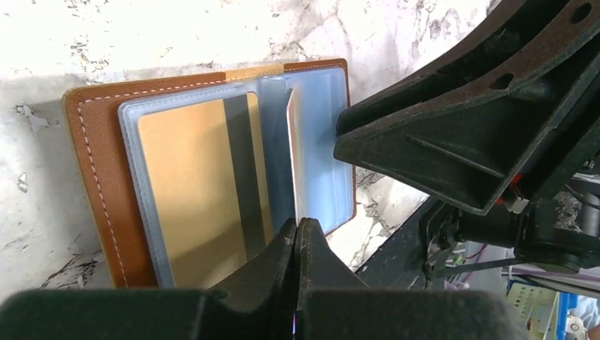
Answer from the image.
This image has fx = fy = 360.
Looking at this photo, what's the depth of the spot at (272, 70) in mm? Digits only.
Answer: 163
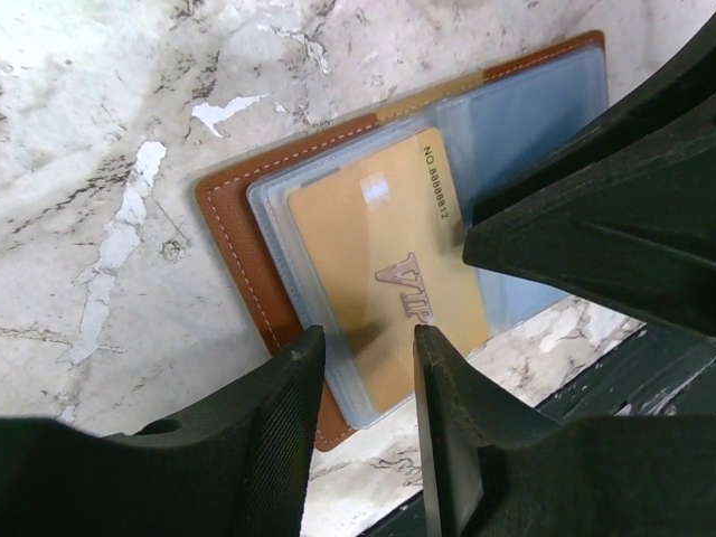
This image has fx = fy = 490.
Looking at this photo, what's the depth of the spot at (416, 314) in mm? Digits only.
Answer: 170
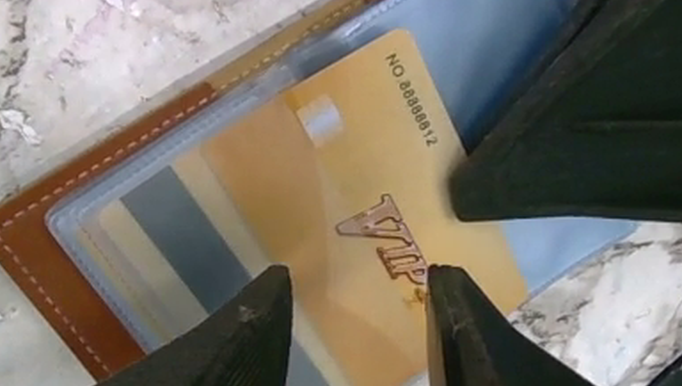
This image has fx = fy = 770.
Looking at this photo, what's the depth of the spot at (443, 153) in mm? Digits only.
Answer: 188
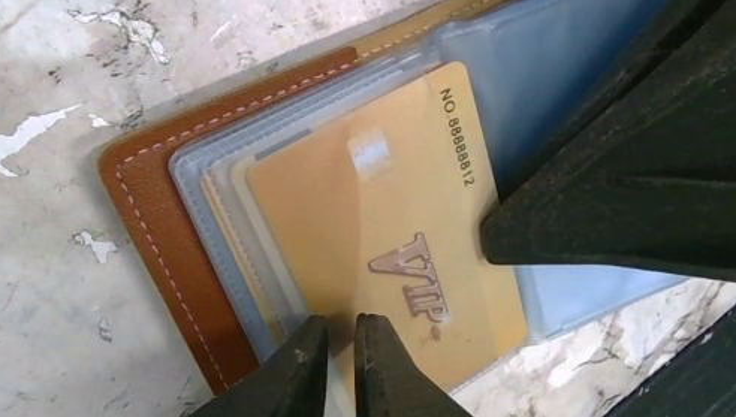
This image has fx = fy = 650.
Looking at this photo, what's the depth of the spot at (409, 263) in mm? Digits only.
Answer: 155
